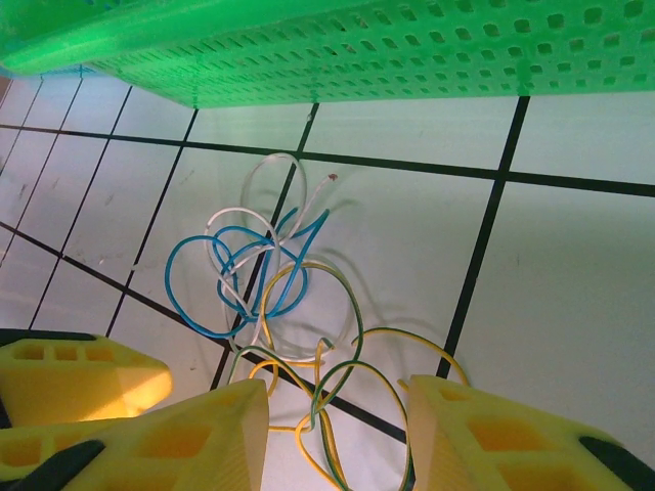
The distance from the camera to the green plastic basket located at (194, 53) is sixteen centimetres.
